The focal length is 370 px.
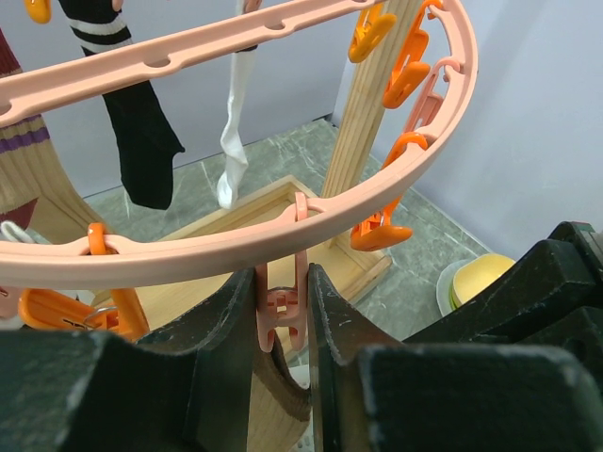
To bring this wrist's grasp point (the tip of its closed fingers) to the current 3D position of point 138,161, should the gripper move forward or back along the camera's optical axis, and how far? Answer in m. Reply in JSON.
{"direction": "forward", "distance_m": 0.302}

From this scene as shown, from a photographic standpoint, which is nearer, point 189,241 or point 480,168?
point 189,241

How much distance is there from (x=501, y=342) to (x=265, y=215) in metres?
0.53

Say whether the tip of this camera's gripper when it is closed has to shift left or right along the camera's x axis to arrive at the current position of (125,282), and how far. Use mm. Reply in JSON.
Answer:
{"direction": "left", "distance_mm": 45}

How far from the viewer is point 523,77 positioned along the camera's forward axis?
1.859 ft

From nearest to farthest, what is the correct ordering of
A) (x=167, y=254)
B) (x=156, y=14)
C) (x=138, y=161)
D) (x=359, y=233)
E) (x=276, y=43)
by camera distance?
1. (x=167, y=254)
2. (x=359, y=233)
3. (x=138, y=161)
4. (x=156, y=14)
5. (x=276, y=43)

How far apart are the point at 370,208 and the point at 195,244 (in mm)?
60

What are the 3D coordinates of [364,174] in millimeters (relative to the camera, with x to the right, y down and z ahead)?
(133, -112, 770)

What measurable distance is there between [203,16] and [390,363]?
62.1cm

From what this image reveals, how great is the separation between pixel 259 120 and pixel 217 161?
0.418 ft

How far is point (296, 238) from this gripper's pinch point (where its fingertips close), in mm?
36

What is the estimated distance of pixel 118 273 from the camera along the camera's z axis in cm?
10.4

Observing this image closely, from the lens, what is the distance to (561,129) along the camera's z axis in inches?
21.98

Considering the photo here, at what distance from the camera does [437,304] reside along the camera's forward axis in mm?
587

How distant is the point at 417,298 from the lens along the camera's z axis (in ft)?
1.93

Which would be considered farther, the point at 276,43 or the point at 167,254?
the point at 276,43

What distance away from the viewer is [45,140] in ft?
1.10

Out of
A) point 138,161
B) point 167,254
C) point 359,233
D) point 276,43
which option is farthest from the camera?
point 276,43

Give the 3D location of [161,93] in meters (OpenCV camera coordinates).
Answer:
(-0.220, -0.214, 0.581)

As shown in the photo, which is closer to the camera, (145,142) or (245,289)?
(245,289)

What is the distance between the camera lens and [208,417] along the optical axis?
0.229 feet

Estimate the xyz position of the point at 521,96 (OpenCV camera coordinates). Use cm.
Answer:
(35.1, -21.0, 58.0)

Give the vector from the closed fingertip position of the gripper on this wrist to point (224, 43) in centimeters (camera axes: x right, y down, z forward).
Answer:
(-2.9, -10.2, 1.9)

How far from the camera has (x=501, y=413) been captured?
3.0 centimetres

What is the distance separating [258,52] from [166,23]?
0.17 metres

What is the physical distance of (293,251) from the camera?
121 millimetres

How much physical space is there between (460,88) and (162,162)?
14.83 inches
